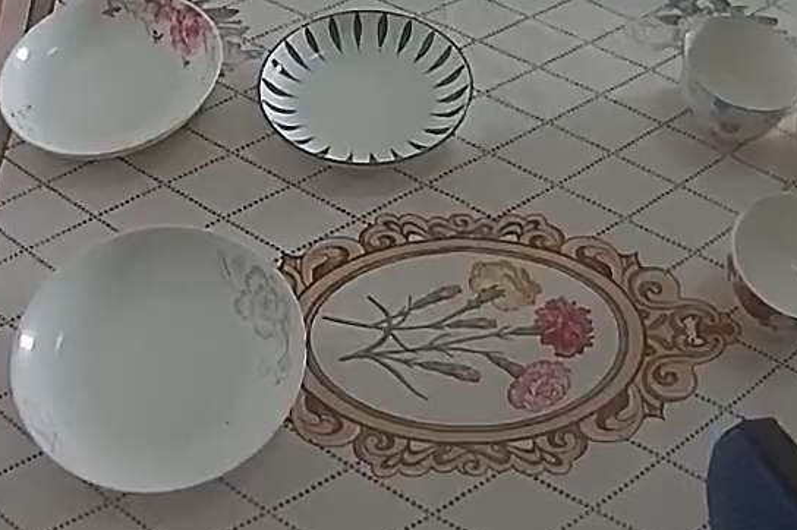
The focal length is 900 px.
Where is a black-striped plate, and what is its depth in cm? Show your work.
Pixel: (362, 84)
Edges: (260, 86), (472, 86)
Size in the image = 472 - 260 = 212 px
Real size ≈ 18.4 cm
Depth = focal length × real size / size in the image = 900 × 18.4 / 212 = 78.1 cm
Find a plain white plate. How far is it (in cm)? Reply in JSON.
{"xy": [158, 355], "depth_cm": 62.8}
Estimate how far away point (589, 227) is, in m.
0.687
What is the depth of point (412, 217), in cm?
70.0
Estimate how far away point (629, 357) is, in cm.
61.2
